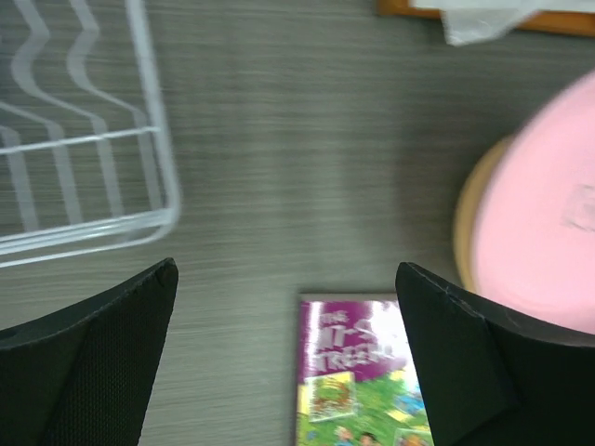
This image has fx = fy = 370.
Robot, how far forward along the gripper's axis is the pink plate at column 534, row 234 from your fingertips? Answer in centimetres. 6.6
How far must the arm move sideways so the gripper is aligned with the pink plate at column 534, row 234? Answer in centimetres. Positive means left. -16.1
